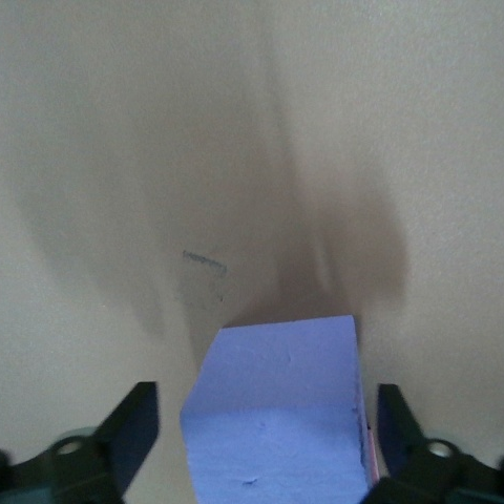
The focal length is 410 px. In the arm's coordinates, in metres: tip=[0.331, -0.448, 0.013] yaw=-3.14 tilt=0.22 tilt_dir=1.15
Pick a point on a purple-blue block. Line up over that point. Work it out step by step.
Purple-blue block: at (274, 424)
Going straight down, the gripper lands at: (267, 410)
Offset right in the picture ≈ 0.008 m
Offset up in the picture ≈ 0.025 m (measured in the arm's xy plane; from this camera angle, the point appears below the landing spot)
Picture right, in the arm's axes = (cos(yaw), sin(yaw)) = (cos(-3.14), sin(-3.14)) = (-1.000, -0.002)
Picture up, in the arm's axes = (-sin(yaw), cos(yaw)) = (0.002, -1.000)
Move = offset right × picture right + offset up × picture up = 0.008 × (-1.000, -0.002) + 0.025 × (0.002, -1.000) = (-0.008, -0.025) m
Target = tip + move = (0.331, -0.448) + (-0.008, -0.025) = (0.323, -0.473) m
Distance to move = √((-0.008)² + (-0.025)²) = 0.026 m
Lined up already (within 0.02 m)? 0.026 ≥ 0.02, so no
